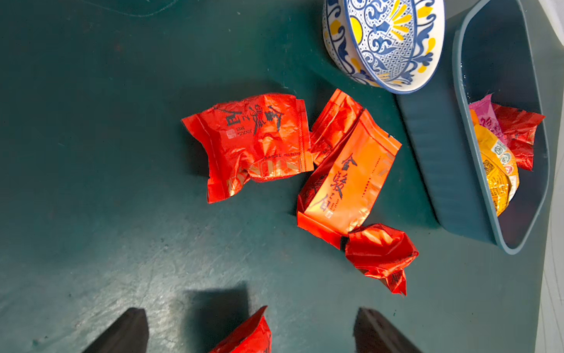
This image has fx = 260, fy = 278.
Tell me if the green table at (46, 154) is beyond 20 centimetres from the camera. True or false? Answer: False
I want to know how far pixel (354, 245) is from the camera. Answer: 23.2 centimetres
Please tell me the depth of pixel (240, 103) as seen from the camera. Answer: 16.5 centimetres
nearer the camera? pixel (204, 237) or pixel (400, 61) Answer: Pixel (204, 237)
Please tell me the depth of pixel (155, 134) as seen from the camera. Answer: 15.5 centimetres
Say the depth of pixel (99, 152). Answer: 13.7 centimetres
